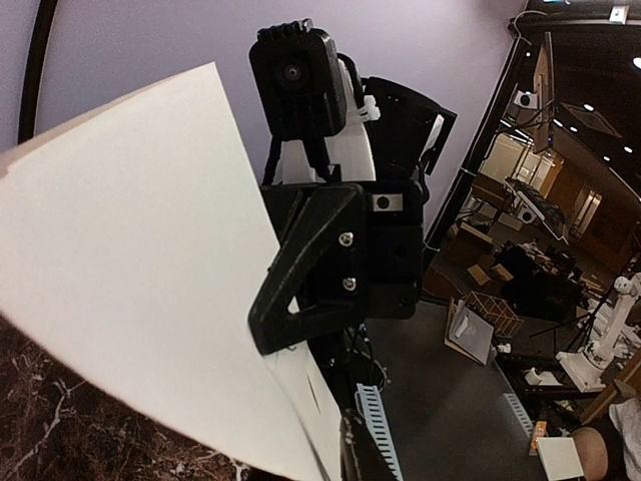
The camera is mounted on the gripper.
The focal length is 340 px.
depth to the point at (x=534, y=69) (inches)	24.1
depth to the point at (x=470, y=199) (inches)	29.6
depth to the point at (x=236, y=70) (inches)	23.8
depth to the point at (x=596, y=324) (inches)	89.2
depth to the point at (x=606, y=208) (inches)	141.0
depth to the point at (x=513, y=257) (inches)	129.1
